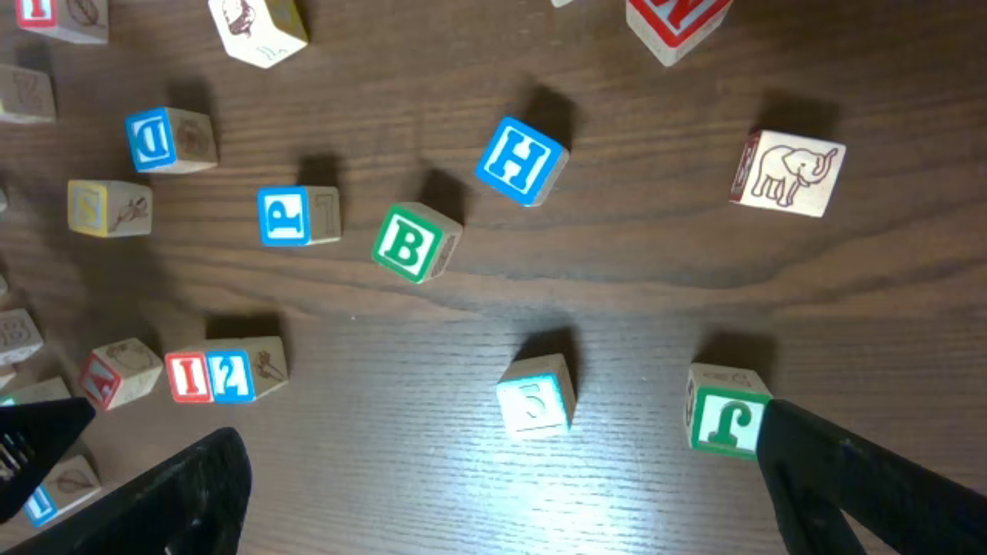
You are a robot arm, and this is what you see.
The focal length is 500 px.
[request] State the gripper-frame displacement from the fingertips to the blue-edged cube at (170, 131).
A. right 17.3 cm; up 3.1 cm; forward 20.2 cm
B. left 17.3 cm; down 3.1 cm; forward 20.2 cm
C. left 17.3 cm; up 3.1 cm; forward 20.2 cm
D. right 17.3 cm; down 3.1 cm; forward 20.2 cm
[reply] C
[request] the elephant block at (790, 162) relative to the jaws, all three axes please
A. left 11.6 cm; up 3.1 cm; forward 12.1 cm
B. right 11.6 cm; down 3.1 cm; forward 12.1 cm
C. right 11.6 cm; up 3.1 cm; forward 12.1 cm
D. left 11.6 cm; down 3.1 cm; forward 12.1 cm
[reply] C
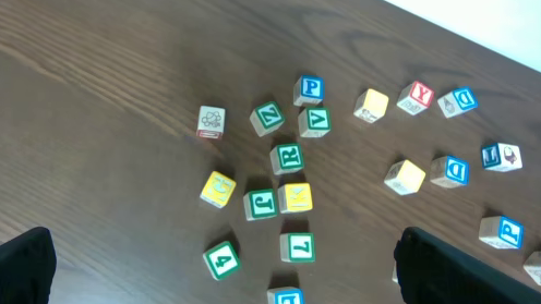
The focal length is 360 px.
[request] State the gripper-frame displacement from the fingertips to the blue-edged cube at (287, 303).
A. right 6.8 cm; down 25.8 cm; forward 17.7 cm
B. left 6.8 cm; down 25.8 cm; forward 17.7 cm
C. right 6.8 cm; up 25.8 cm; forward 17.7 cm
D. left 6.8 cm; up 25.8 cm; forward 17.7 cm
[reply] A
